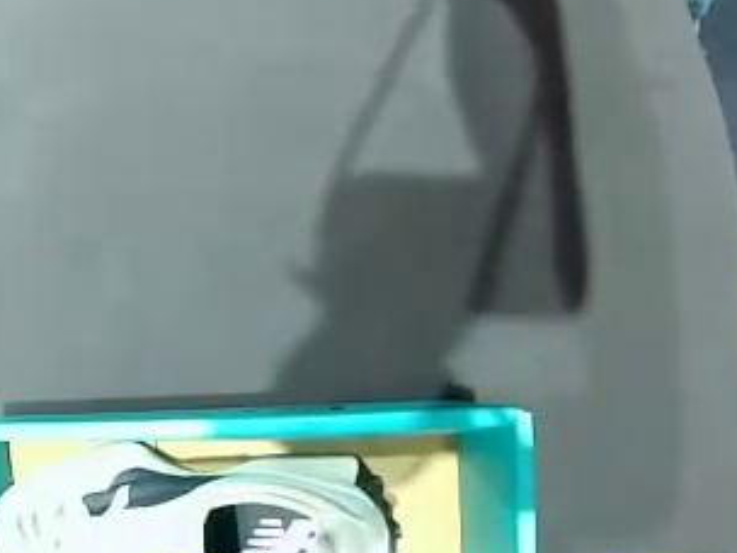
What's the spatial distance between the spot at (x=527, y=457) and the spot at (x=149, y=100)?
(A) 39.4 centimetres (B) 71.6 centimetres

A

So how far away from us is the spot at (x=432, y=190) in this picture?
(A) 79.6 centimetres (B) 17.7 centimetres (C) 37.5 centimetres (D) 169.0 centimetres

C

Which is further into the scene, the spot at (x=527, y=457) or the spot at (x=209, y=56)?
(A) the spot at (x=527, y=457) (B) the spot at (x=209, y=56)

B

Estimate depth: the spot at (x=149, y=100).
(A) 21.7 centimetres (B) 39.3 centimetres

B

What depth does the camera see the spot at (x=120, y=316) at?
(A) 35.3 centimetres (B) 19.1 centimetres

A

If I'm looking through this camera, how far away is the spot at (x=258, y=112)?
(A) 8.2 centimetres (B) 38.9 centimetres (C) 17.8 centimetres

B

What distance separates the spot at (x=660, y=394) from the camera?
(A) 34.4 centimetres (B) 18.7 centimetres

A

